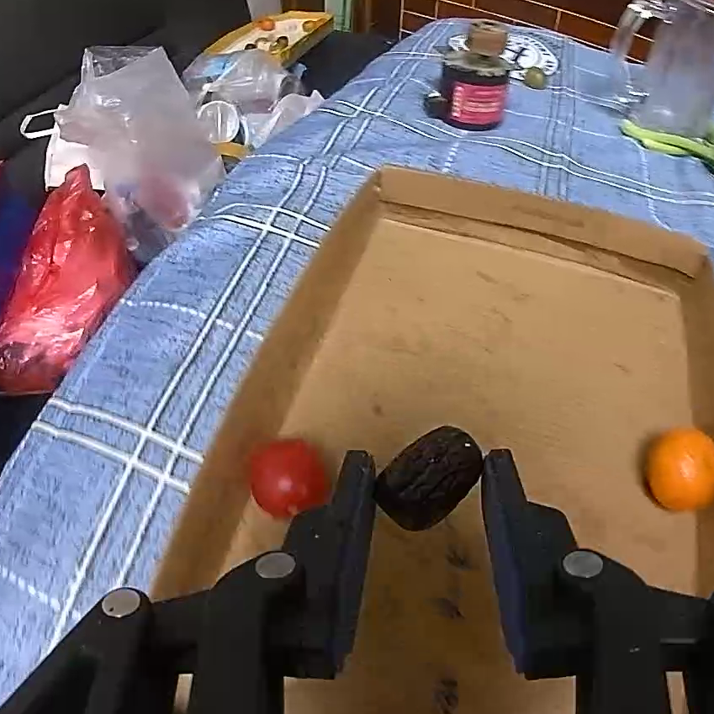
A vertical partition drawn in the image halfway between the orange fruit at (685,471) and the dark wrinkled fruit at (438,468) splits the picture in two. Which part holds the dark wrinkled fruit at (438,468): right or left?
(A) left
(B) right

(A)

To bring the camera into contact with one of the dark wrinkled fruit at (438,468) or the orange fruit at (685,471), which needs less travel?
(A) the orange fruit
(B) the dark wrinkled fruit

(B)

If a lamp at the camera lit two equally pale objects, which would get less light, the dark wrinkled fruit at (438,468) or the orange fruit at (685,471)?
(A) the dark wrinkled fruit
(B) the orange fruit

(B)

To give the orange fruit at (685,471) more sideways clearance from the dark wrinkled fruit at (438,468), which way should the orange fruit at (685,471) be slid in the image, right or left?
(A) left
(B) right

(B)

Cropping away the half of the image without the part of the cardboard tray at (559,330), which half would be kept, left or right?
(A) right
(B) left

(A)

